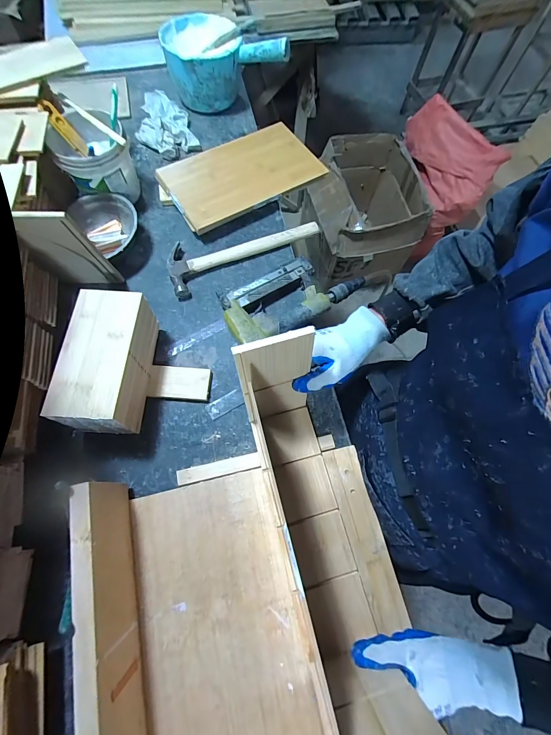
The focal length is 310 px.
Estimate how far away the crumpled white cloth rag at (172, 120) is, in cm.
69.0
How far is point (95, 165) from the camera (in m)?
0.528
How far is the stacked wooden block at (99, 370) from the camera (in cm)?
45.4
